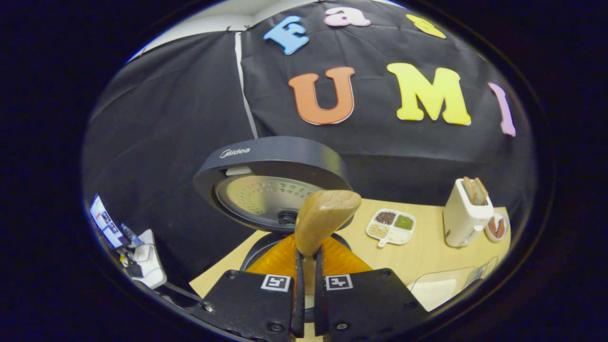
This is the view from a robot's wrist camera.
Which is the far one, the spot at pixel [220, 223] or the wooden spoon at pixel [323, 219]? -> That's the spot at pixel [220, 223].
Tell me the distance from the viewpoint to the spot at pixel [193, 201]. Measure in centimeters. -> Maybe 86.3 centimeters.
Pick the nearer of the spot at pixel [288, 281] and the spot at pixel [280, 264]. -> It looks like the spot at pixel [288, 281] is nearer.
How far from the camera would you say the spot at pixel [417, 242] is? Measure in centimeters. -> Looks like 34.9 centimeters.
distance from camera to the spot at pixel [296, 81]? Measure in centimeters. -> Roughly 59.9 centimeters.
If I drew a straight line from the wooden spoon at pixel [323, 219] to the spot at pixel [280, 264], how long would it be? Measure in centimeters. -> About 4.8 centimeters apart.
